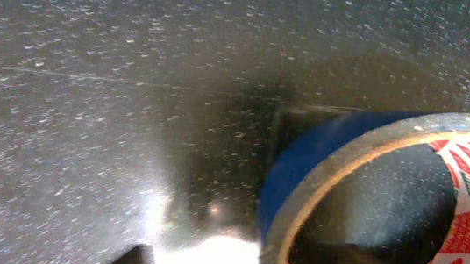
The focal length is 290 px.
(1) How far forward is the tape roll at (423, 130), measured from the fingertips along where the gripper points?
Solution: roughly 1.1 centimeters
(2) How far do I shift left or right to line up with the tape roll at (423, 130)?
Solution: right by 4.9 centimeters
